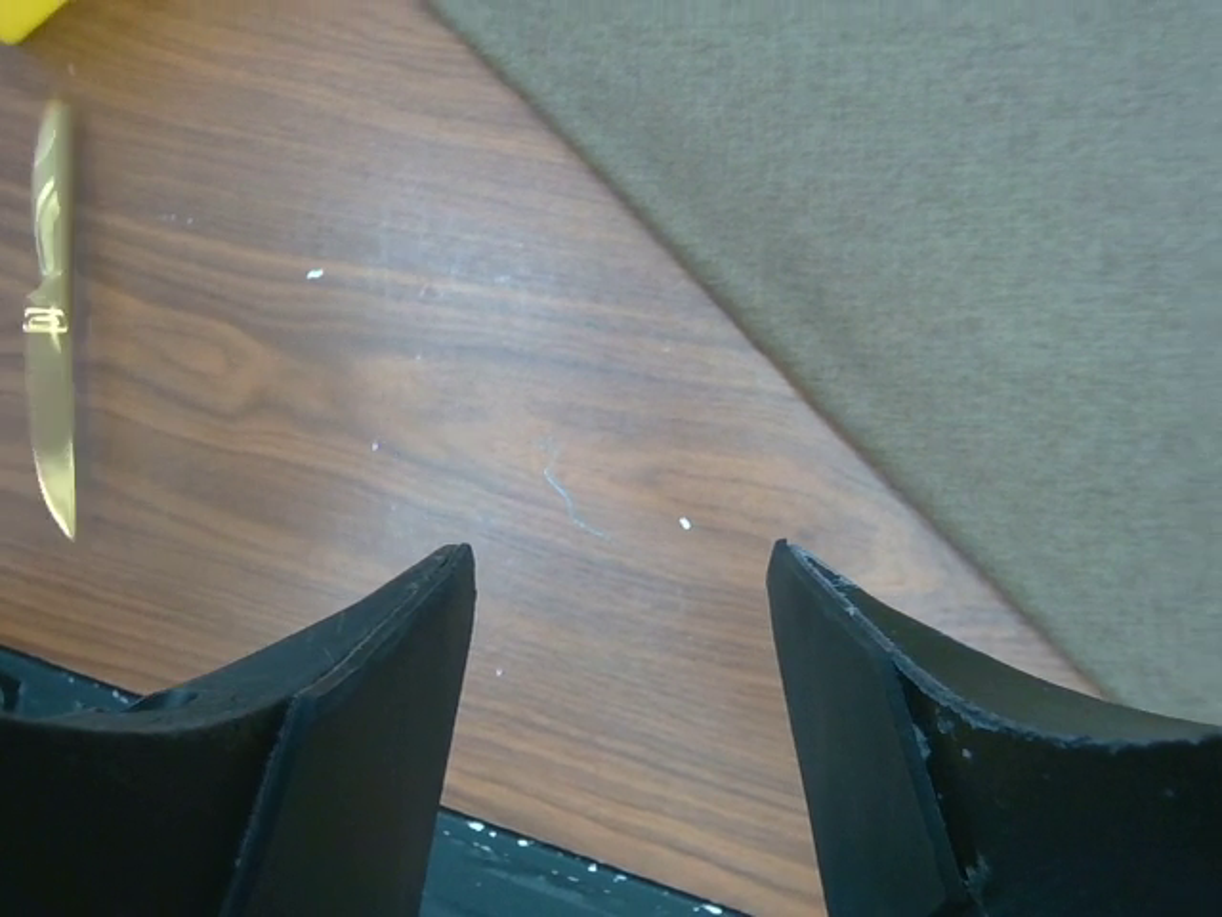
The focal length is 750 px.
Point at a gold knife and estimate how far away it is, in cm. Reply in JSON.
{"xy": [48, 310], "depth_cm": 38.1}
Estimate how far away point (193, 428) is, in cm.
37.0
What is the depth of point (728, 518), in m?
0.332
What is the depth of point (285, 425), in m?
0.363
